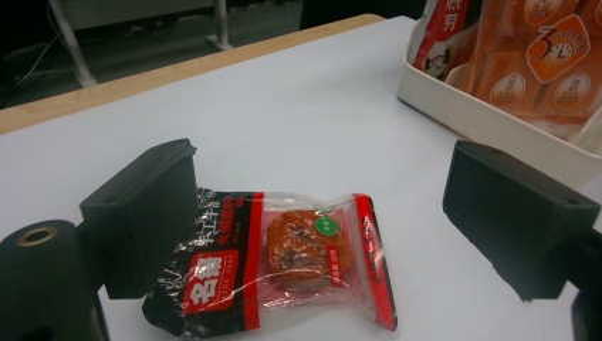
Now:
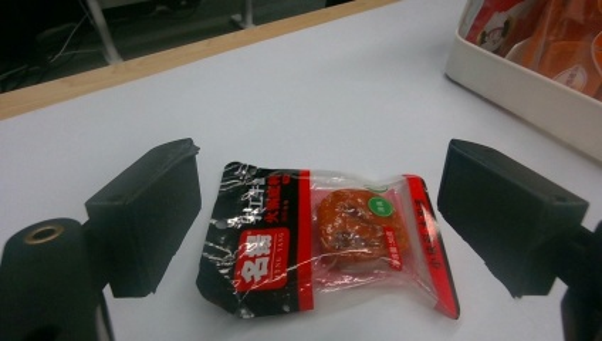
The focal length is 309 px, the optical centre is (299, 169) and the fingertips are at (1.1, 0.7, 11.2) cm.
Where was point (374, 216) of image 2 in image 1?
[320, 236]
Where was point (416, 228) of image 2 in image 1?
[361, 245]
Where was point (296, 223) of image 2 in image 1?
[245, 245]
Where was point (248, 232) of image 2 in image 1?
[200, 255]
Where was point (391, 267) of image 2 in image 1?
[332, 284]
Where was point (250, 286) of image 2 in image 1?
[198, 308]
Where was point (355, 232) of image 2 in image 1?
[301, 251]
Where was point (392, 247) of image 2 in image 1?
[334, 265]
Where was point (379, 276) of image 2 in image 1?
[323, 293]
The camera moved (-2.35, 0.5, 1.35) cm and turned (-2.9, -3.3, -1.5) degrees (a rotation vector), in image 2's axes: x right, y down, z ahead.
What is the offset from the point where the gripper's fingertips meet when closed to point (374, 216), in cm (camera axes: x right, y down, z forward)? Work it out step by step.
Same point in image 1: (320, 236)
Lens distortion: small
Without the rotation = (320, 236) rotated by (2.9, 3.3, 1.5) degrees = (336, 221)
Parallax in x = 336 − 374 = -38 px
Pixels from centre = 336 − 299 = 37 px
Depth = (focal length × move right − pixels from centre × move ahead) ÷ parallax = (309 × (-2.35) − 37 × 1.35) ÷ (-38) = (-726.15 − 49.95) ÷ (-38) = -776.1 ÷ (-38) = 20.4 cm
Right of the camera = (x − centre x) × depth ÷ focal length = (374 − 299) × 20.4 ÷ 309 = 5.0 cm
Down from the camera = (y − centre y) × depth ÷ focal length = (216 − 169) × 20.4 ÷ 309 = 3.1 cm
From the fingertips = (right, down, depth) − fingertips = (5.0, 3.1, 20.4) − (1.1, 0.7, 11.2) = (3.9, 2.4, 9.2) cm
Between the fingers? no
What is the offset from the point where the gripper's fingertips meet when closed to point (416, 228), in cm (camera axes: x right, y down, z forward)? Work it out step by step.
Same point in image 1: (361, 245)
Lens distortion: small
Without the rotation = (361, 245) rotated by (2.9, 3.3, 1.5) degrees = (377, 231)
Parallax in x = 377 − 416 = -39 px
Pixels from centre = 377 − 299 = 78 px
Depth = (focal length × move right − pixels from centre × move ahead) ÷ parallax = (309 × (-2.35) − 78 × 1.35) ÷ (-39) = (-726.15 − 105.3) ÷ (-39) = -831.45 ÷ (-39) = 21.3 cm
Right of the camera = (x − centre x) × depth ÷ focal length = (416 − 299) × 21.3 ÷ 309 = 8.1 cm
Down from the camera = (y − centre y) × depth ÷ focal length = (228 − 169) × 21.3 ÷ 309 = 4.1 cm
From the fingertips = (right, down, depth) − fingertips = (8.1, 4.1, 21.3) − (1.1, 0.7, 11.2) = (7.0, 3.4, 10.1) cm
Between the fingers? no
